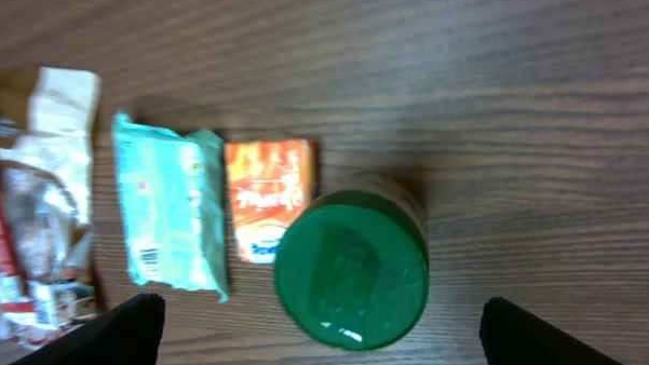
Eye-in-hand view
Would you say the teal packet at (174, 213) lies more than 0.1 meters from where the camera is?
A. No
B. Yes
B. Yes
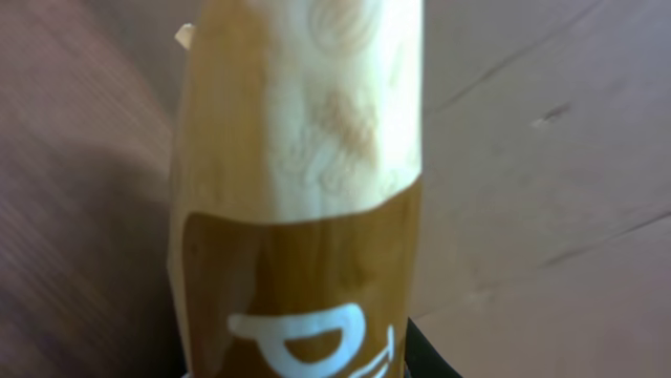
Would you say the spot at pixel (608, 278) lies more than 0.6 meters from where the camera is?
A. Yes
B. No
B. No
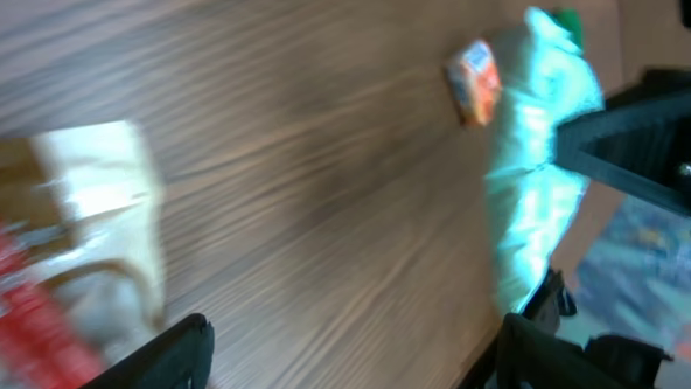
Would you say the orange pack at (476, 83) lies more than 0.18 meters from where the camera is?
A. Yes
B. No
A. Yes
